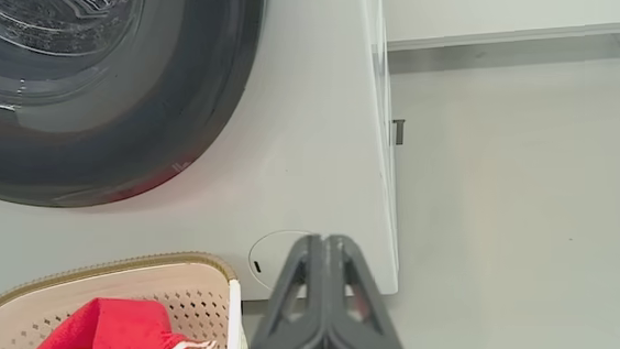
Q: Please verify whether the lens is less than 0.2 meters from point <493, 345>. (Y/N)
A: N
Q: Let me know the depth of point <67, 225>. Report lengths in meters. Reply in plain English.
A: 0.561 meters.
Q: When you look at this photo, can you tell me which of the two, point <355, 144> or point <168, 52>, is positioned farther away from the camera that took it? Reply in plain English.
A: Point <355, 144>, by depth.
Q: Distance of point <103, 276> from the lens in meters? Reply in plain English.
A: Maybe 0.533 meters.
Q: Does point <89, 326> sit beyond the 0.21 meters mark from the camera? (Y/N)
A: Y
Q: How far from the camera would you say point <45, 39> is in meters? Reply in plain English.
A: 0.498 meters or so.
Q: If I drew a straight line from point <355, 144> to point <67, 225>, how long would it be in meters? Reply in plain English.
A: I'd say 0.315 meters.
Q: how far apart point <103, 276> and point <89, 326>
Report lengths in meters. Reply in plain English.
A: Around 0.052 meters, point to point.
